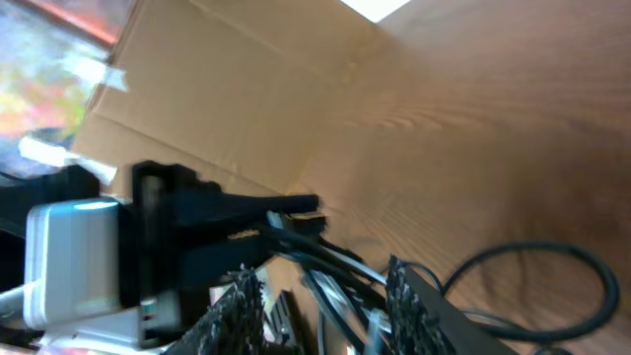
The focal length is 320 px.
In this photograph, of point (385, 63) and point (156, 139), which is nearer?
point (385, 63)

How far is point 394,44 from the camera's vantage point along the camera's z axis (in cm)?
73.2

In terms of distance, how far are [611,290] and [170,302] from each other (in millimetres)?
268

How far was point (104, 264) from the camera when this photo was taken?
0.109m

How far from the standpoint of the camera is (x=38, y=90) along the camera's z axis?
81.7 centimetres

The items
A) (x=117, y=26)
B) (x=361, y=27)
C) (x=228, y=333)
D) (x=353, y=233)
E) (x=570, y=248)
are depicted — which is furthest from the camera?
(x=361, y=27)

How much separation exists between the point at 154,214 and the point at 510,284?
0.275 m

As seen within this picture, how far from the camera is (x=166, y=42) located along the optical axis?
2.858 ft

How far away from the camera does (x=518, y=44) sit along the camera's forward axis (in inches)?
14.65

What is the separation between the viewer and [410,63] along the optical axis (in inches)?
24.11

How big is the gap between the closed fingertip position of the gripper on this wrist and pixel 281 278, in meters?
0.697

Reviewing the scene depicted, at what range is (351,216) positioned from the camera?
57.0cm

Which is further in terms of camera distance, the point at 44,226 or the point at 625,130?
the point at 625,130

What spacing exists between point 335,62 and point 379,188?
0.591 metres

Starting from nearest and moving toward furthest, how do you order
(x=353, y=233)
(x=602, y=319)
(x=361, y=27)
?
(x=602, y=319), (x=353, y=233), (x=361, y=27)

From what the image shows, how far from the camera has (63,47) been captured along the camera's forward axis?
2.687 ft

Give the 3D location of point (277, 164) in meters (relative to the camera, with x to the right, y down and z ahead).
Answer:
(-0.107, -0.036, 0.978)

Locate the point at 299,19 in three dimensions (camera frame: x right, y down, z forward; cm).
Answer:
(-3.9, -46.6, 94.6)

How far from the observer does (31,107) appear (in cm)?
81.8

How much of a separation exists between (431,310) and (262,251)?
0.115 m

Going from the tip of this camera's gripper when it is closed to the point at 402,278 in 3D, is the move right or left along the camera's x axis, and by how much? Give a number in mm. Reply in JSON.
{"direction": "right", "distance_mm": 23}

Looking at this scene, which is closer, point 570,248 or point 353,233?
point 570,248

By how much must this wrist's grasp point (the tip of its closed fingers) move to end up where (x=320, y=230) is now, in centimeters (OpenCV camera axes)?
(0.5, -0.5, 8.2)

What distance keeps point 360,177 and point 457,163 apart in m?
0.240

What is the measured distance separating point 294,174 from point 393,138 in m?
0.491

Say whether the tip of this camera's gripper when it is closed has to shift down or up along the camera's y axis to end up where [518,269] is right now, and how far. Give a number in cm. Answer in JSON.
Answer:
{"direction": "down", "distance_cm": 4.3}

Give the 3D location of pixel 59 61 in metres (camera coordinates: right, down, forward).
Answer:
(-0.655, -0.296, 0.820)
